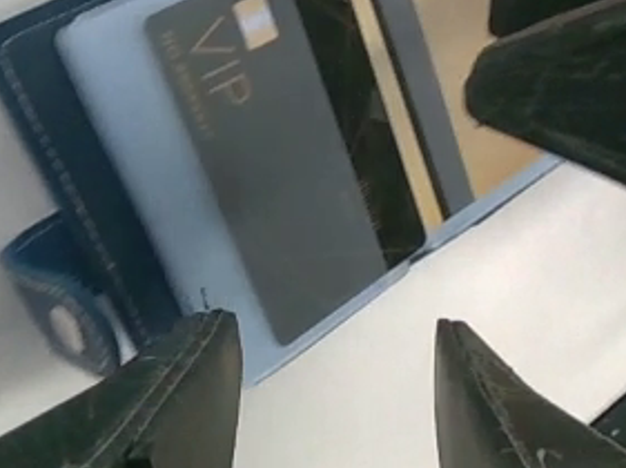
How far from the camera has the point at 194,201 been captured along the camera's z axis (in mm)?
203

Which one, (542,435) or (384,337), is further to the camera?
(384,337)

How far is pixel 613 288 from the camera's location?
301mm

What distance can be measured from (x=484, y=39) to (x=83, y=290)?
5.02 inches

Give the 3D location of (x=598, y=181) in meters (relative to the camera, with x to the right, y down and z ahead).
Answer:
(0.096, -0.017, 0.287)

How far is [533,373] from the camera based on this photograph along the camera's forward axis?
28.6 centimetres

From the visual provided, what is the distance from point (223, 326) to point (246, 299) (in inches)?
3.01

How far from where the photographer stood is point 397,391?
0.839 ft

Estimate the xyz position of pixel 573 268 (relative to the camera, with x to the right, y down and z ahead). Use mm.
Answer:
(88, 12, 288)

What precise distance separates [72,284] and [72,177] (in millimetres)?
23

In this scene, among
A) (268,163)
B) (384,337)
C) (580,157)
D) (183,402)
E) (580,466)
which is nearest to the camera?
(580,466)

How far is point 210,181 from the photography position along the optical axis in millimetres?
204

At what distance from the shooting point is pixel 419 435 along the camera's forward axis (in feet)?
0.865

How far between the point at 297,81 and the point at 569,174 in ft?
0.367

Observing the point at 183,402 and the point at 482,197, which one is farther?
the point at 482,197

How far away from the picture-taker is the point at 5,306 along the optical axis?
0.625ft

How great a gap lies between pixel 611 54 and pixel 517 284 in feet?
0.480

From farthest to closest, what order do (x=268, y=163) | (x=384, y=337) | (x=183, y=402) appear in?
(x=384, y=337), (x=268, y=163), (x=183, y=402)

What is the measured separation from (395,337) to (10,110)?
4.85 inches

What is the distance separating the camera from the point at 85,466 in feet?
0.273

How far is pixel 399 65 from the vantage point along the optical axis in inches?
8.91

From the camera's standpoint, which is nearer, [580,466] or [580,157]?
[580,466]

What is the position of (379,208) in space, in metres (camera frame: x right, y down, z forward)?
(0.018, -0.007, 0.230)
